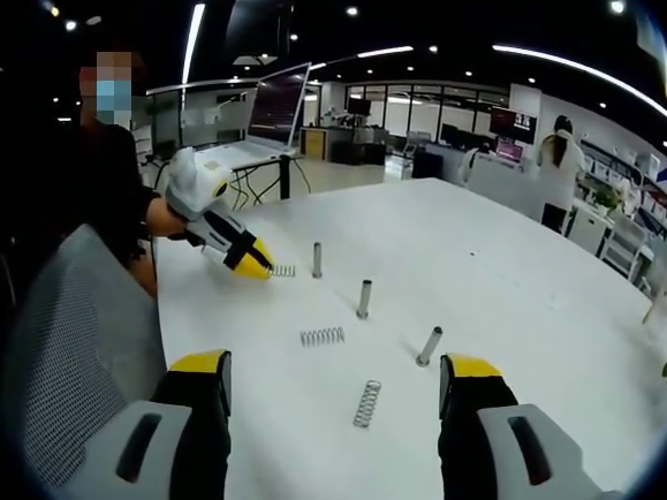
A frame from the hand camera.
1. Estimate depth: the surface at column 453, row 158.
381.6 cm, roughly.
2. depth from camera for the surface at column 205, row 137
493.5 cm from the camera.
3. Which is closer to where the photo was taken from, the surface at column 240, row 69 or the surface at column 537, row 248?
Going with the surface at column 537, row 248.
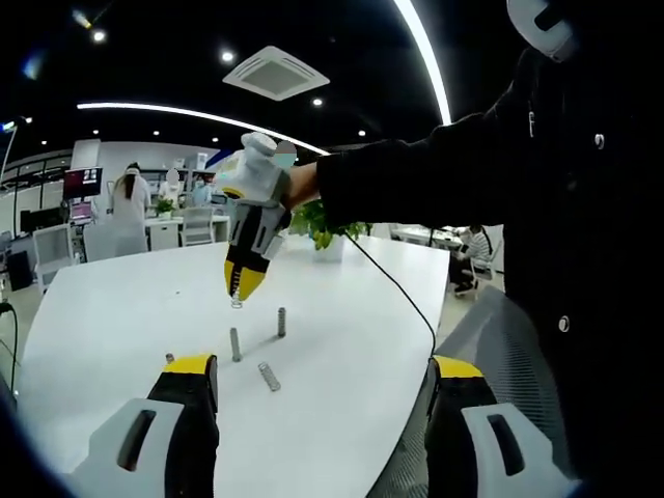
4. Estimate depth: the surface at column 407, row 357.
34.7 cm, roughly.
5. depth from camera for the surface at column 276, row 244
25.9 cm from the camera.
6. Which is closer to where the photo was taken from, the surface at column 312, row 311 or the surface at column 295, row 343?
Going with the surface at column 295, row 343.
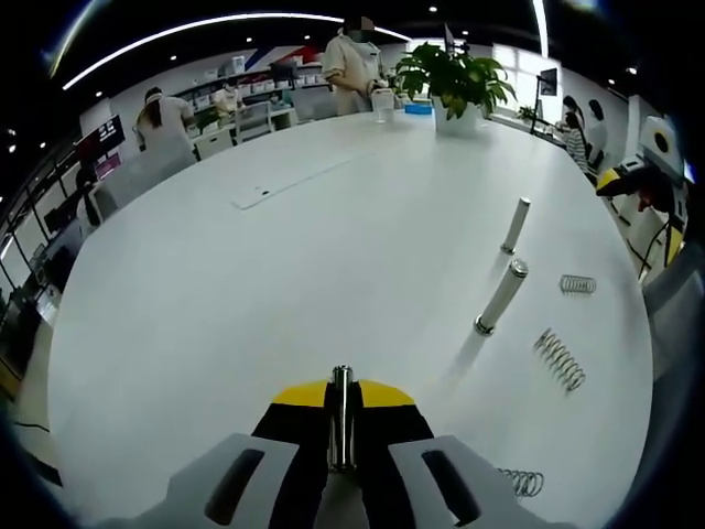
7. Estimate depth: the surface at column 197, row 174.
51.6 cm, roughly.
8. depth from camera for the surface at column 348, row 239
22.0 cm from the camera.
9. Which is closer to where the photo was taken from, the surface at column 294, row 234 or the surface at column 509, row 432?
Going with the surface at column 509, row 432.
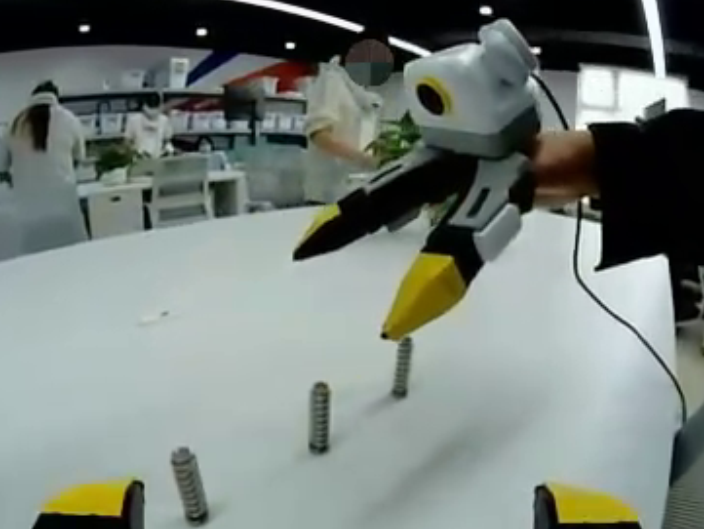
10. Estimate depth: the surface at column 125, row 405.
31.5 cm, roughly.
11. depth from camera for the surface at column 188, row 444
27.9 cm from the camera.
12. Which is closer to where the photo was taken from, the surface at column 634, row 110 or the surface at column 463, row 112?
Going with the surface at column 463, row 112.
